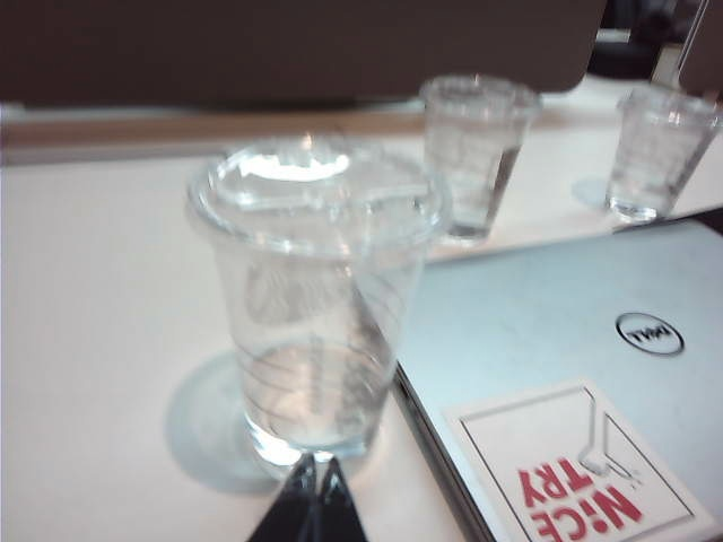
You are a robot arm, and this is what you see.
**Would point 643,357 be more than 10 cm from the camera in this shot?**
yes

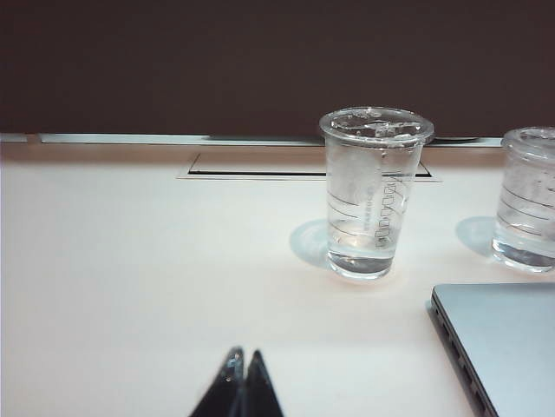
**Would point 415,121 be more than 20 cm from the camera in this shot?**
yes

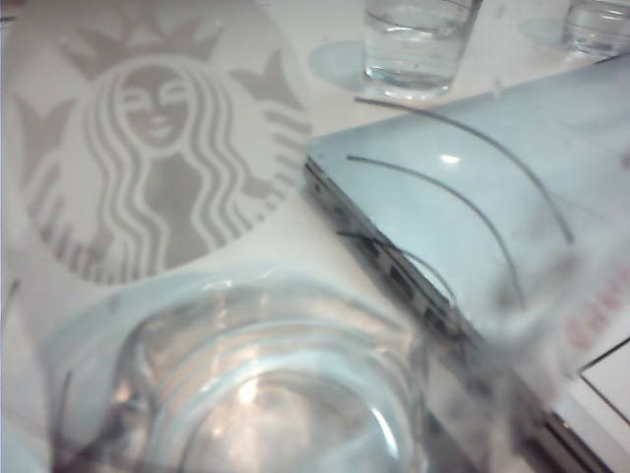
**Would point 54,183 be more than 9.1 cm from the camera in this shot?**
yes

